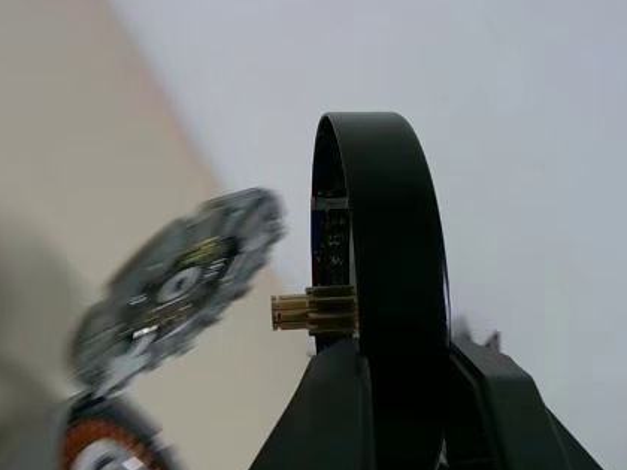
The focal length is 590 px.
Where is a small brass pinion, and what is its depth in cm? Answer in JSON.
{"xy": [312, 311], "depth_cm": 11.9}
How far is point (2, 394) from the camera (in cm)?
19.8
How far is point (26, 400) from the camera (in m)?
0.209
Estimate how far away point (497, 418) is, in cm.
6.9
